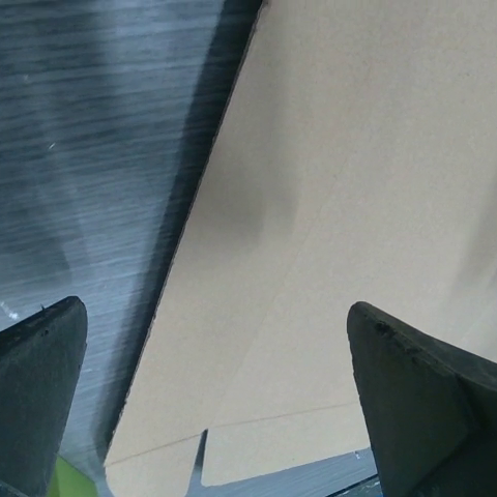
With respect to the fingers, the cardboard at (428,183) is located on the right.
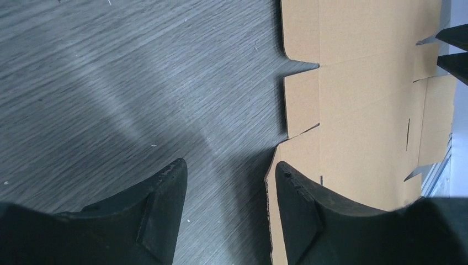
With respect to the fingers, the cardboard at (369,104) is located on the right.
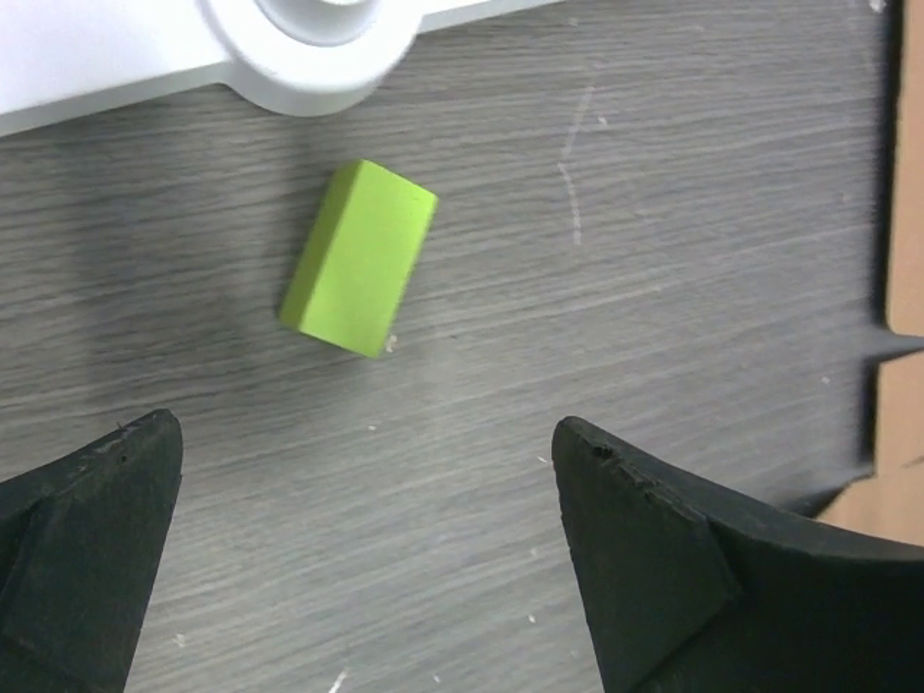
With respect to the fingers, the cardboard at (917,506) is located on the right.
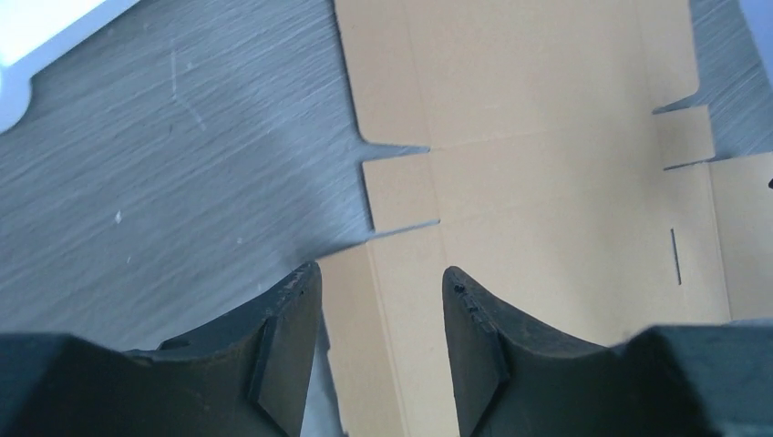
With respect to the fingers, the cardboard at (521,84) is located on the right.
